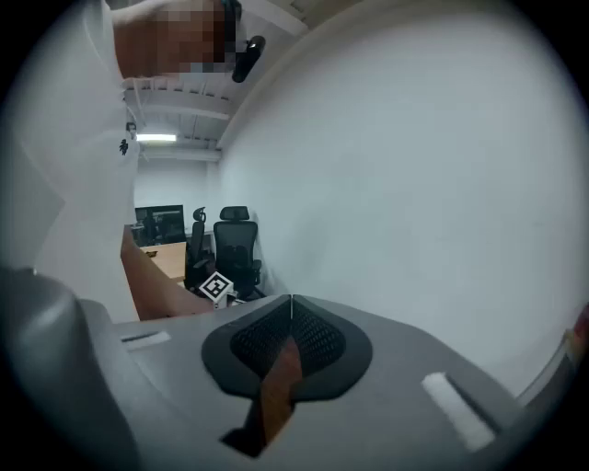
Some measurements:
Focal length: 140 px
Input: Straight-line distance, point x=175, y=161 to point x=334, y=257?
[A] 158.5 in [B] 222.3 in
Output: [A]
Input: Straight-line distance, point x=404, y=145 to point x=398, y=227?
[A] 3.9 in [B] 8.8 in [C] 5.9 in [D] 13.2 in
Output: [D]
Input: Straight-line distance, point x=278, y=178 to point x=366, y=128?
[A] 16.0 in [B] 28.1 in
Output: [B]
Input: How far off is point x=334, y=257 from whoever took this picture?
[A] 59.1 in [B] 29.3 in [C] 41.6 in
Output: [B]
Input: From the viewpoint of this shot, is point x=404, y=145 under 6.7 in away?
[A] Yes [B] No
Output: [B]
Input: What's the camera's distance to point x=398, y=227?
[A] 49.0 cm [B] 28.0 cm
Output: [A]
